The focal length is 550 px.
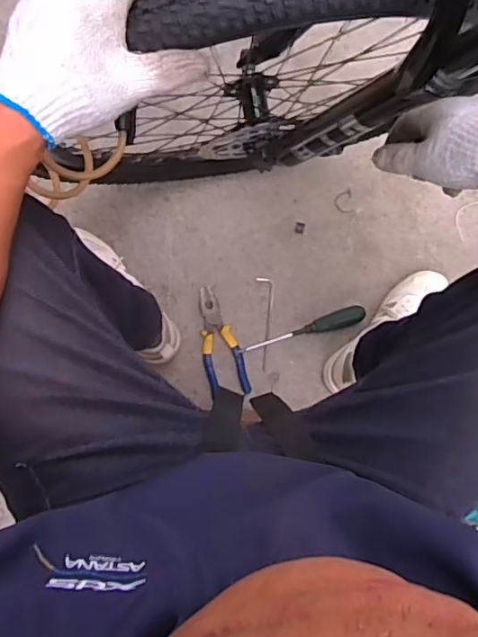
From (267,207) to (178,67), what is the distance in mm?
577

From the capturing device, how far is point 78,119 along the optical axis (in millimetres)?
388

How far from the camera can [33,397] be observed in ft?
1.549

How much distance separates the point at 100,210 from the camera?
3.125 feet

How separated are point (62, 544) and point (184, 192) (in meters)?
0.709

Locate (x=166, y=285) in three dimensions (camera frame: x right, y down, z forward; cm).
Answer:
(-12.6, -5.7, 94.6)

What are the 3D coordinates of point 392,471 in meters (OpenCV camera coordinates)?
(0.144, 0.143, 0.517)

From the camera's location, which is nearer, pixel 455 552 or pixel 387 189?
pixel 455 552

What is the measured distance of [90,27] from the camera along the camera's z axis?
0.362m

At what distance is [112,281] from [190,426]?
0.241 metres

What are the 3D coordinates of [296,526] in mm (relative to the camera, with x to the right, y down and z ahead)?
(40, 145, 381)

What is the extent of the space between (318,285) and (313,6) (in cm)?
62.3

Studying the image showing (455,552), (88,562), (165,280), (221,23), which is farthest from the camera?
(165,280)

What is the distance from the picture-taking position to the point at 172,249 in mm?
951

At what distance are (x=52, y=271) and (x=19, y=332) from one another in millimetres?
59

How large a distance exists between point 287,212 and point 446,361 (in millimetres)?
525

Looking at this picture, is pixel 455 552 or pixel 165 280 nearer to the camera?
pixel 455 552

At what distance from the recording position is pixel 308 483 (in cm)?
44.1

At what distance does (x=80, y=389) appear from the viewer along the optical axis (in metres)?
0.482

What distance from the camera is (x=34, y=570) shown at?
310 mm

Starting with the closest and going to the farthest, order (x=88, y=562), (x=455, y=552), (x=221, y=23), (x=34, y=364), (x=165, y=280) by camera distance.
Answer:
(x=455, y=552), (x=88, y=562), (x=221, y=23), (x=34, y=364), (x=165, y=280)

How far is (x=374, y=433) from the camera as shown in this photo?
1.705ft
